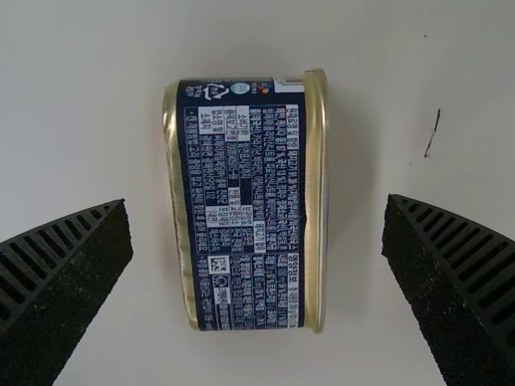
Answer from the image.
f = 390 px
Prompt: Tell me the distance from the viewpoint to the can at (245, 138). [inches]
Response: 4.8 inches, roughly.

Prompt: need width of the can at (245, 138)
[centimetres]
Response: The can at (245, 138): about 5.0 centimetres.

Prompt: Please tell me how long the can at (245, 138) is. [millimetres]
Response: 89 millimetres, roughly.

